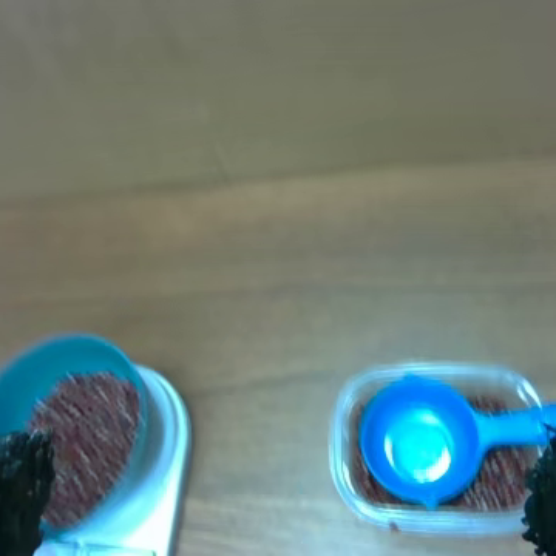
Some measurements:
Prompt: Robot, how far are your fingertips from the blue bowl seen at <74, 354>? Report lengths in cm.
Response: roughly 42.0 cm

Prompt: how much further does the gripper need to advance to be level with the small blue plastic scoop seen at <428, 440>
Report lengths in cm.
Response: roughly 23.6 cm

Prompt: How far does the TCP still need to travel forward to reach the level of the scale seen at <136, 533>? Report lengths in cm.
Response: roughly 22.6 cm

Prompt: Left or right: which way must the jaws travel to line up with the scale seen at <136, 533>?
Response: left

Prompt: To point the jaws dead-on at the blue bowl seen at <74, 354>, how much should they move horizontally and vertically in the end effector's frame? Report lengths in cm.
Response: left by 20.8 cm; down by 18.5 cm

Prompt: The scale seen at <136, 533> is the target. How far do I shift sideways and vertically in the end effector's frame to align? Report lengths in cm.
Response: left by 14.1 cm; down by 30.9 cm

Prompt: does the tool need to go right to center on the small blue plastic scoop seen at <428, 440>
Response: yes

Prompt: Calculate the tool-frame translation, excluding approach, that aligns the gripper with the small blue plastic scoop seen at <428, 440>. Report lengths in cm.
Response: right by 10.2 cm; down by 21.3 cm

